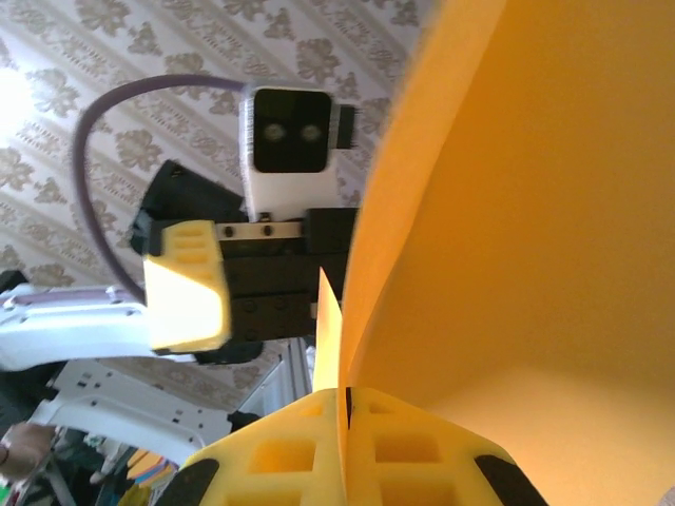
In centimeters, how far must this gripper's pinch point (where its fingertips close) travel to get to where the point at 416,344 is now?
7.2

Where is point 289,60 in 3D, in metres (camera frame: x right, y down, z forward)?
(-0.079, -0.298, 0.637)

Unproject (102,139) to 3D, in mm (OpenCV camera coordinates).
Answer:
(-360, -171, 617)

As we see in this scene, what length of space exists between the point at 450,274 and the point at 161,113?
23.62 inches

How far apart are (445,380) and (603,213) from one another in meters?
0.088

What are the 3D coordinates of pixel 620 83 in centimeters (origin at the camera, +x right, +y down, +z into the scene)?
(10.1, -6.1, 14.6)

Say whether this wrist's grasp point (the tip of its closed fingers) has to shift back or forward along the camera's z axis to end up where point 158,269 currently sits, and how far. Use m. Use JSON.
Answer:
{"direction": "forward", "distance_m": 0.049}

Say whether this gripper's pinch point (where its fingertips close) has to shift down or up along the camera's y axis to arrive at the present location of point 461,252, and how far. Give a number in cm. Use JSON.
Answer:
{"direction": "up", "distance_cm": 3.6}

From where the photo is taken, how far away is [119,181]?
2.125 feet

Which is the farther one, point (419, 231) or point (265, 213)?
point (265, 213)

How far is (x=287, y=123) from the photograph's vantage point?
0.200m

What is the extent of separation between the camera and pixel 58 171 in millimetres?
641

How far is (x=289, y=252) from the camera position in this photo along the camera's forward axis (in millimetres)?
224

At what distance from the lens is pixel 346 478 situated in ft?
0.201

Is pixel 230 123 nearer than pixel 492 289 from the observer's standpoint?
No

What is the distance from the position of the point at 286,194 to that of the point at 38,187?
624 millimetres

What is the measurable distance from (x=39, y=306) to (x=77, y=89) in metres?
0.408

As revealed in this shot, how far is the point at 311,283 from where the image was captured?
0.730ft

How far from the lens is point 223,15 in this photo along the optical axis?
23.39 inches

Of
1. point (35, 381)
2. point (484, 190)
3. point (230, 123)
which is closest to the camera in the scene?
point (484, 190)

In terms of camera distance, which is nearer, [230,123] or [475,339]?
[475,339]

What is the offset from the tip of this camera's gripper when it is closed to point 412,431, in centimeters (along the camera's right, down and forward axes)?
(1.1, -0.5, -2.2)

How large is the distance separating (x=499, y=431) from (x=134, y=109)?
647 millimetres

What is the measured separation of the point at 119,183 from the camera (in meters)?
0.649

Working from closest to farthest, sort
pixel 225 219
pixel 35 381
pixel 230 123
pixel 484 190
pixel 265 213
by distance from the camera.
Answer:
pixel 484 190
pixel 265 213
pixel 225 219
pixel 35 381
pixel 230 123

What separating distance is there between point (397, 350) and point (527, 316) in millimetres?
54

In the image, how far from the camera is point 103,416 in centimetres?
41.1
